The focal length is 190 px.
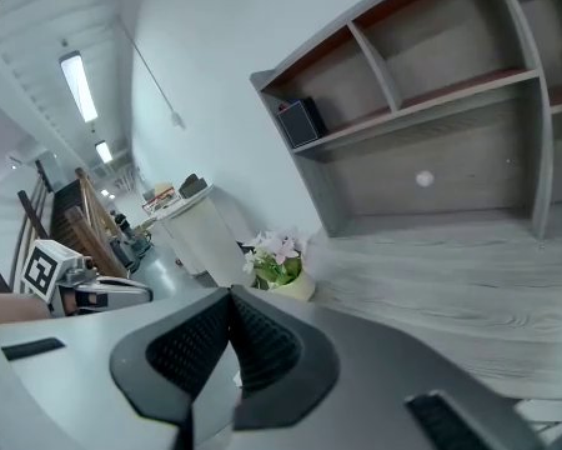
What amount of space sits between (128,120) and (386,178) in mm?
3500

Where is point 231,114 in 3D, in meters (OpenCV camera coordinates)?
(-0.225, -0.542, 0.802)

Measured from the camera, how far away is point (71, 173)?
7.437 ft

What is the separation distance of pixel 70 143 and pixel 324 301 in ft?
13.56

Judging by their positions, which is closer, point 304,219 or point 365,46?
point 365,46

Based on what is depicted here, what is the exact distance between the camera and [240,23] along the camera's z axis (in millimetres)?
441

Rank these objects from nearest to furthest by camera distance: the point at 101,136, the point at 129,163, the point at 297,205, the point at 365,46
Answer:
the point at 365,46 → the point at 297,205 → the point at 101,136 → the point at 129,163

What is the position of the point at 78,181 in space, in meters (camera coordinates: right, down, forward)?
(-4.041, -0.743, 2.368)

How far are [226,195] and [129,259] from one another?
2.60 m

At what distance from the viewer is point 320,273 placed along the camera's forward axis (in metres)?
0.56

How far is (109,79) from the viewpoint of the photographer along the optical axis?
4.169ft

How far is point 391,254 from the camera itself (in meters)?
0.49

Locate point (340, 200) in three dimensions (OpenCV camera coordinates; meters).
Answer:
(0.218, -0.085, 0.694)

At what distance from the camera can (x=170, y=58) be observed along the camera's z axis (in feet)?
2.42

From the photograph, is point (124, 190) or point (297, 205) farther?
point (124, 190)

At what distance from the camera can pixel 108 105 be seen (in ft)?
5.60

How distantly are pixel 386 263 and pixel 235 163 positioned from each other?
909 mm

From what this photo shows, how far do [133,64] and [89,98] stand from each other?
0.61 m

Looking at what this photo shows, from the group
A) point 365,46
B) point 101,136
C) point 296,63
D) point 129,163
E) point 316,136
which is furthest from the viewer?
point 129,163

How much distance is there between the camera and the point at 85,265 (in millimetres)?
191

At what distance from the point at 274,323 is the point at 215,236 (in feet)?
3.63

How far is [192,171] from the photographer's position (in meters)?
1.54

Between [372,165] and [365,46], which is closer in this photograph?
[365,46]
